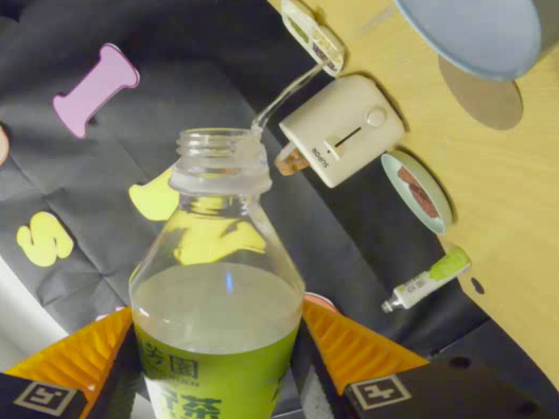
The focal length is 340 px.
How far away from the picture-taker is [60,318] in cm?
115.3

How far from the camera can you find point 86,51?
705mm

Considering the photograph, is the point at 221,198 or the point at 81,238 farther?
the point at 81,238

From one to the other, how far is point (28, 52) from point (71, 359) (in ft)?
3.545

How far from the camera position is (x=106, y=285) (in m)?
1.024

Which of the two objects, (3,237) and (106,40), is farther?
(3,237)

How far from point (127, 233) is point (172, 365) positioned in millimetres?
918

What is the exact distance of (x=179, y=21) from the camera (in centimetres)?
66.2

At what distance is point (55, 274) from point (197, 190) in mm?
1263

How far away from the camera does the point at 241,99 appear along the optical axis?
73.2cm

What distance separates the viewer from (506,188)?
14.05 inches

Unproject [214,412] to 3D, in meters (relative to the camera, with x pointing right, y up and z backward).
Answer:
(-0.019, -0.093, -0.109)

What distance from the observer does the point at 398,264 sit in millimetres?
831

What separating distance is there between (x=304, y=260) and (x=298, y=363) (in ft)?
2.430

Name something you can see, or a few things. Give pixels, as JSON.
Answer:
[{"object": "coaster", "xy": [482, 93]}]

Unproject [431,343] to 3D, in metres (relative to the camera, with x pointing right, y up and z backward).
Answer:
(0.489, -0.493, -0.913)

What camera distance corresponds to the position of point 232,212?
10.6 cm

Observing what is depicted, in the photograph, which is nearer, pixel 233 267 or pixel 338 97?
pixel 233 267
